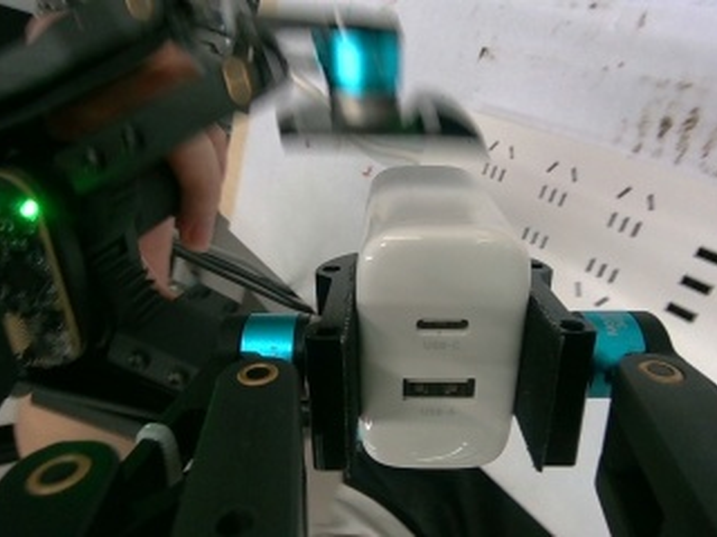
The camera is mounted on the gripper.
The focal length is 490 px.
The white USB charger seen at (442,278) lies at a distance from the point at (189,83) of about 7.2 cm.
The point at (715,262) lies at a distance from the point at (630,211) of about 4.4 cm.
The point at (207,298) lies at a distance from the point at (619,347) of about 10.9 cm.
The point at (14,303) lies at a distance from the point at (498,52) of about 30.8 cm.
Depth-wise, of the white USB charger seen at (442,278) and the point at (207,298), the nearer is the white USB charger seen at (442,278).
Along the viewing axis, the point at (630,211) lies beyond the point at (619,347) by 14.9 cm.
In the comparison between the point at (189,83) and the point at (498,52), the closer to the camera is the point at (189,83).
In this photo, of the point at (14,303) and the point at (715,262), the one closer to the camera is the point at (14,303).
